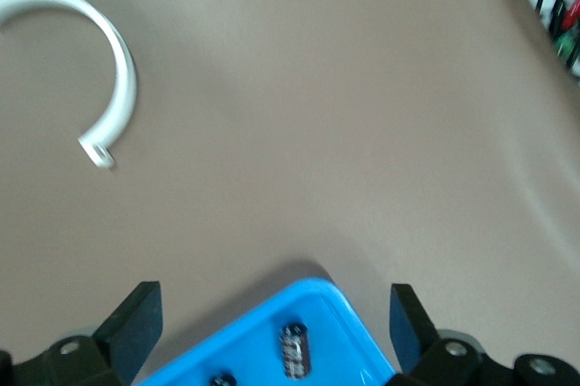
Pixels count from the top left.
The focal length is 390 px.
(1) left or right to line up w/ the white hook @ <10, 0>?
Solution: left
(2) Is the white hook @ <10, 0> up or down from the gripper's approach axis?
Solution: up
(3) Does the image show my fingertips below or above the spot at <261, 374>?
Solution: above
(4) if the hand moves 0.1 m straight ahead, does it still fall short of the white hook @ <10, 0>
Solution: yes
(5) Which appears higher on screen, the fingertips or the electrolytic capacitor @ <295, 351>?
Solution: the fingertips
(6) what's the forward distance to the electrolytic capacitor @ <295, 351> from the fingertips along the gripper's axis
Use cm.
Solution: 18.9 cm
